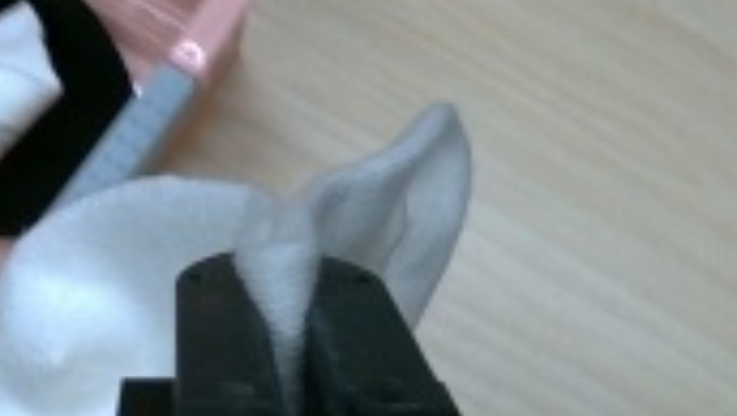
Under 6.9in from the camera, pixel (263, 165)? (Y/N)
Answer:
N
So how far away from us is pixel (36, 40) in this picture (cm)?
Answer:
It's about 27.5cm away.
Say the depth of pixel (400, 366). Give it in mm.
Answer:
The camera is 84mm from pixel (400, 366).
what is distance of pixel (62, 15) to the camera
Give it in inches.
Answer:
The camera is 11.7in from pixel (62, 15).
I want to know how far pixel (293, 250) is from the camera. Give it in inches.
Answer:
Around 4.3in.
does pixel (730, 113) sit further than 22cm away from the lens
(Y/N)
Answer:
Y
